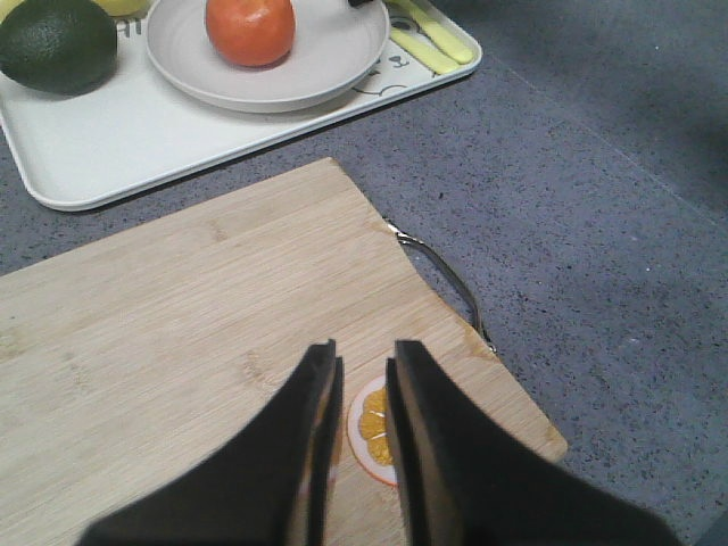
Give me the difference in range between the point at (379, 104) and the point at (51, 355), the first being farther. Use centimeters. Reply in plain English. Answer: By about 15.3 cm.
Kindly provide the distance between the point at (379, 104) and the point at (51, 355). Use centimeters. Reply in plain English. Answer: It comes to 28.7 cm.
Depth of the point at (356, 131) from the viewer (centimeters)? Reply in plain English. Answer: 44.0 cm from the camera.
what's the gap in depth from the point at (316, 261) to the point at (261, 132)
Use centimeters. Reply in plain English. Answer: It's 8.3 cm deeper.
